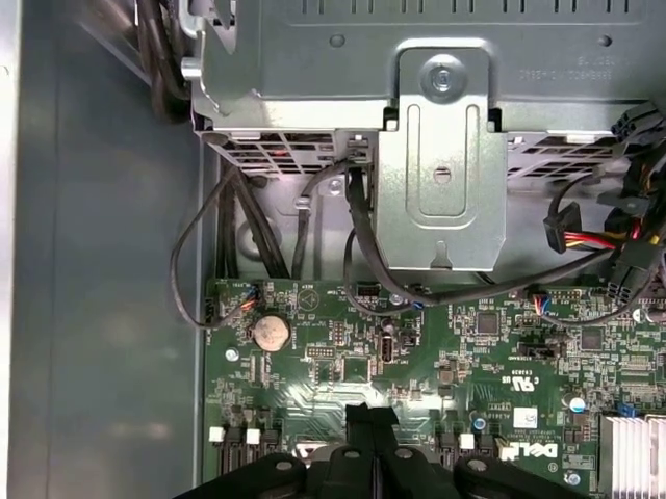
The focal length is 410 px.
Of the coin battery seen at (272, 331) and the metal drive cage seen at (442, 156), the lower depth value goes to the metal drive cage.
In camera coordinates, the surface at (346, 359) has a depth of 23.6 centimetres.
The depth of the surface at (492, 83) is 15.4 centimetres.
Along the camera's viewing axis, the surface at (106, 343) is 14.8 centimetres out.
